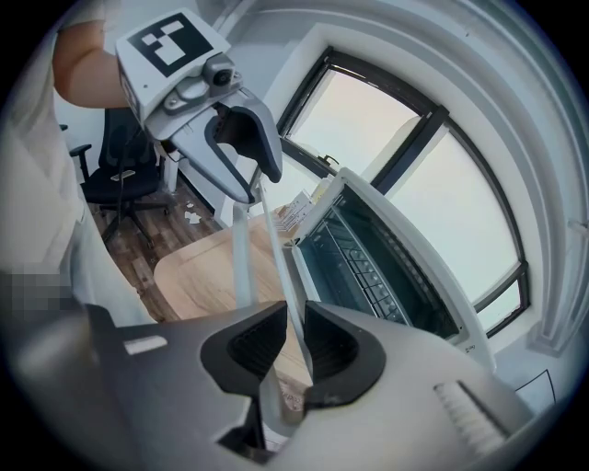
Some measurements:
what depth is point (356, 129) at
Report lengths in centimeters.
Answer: 81.3 centimeters
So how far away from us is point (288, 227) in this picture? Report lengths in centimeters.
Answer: 45.5 centimeters
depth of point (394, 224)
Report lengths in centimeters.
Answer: 17.7 centimeters
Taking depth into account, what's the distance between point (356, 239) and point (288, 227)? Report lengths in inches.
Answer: 9.9 inches
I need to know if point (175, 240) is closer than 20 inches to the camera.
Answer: No
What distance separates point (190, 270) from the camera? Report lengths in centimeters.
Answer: 22.3 centimeters
